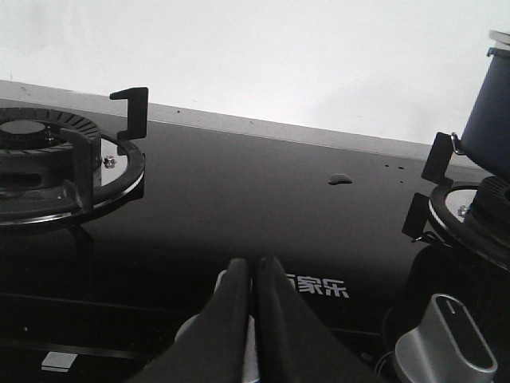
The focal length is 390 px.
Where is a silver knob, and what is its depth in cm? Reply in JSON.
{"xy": [442, 343], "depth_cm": 16.9}
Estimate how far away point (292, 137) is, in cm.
51.1
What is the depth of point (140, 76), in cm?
53.5
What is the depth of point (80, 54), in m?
0.521
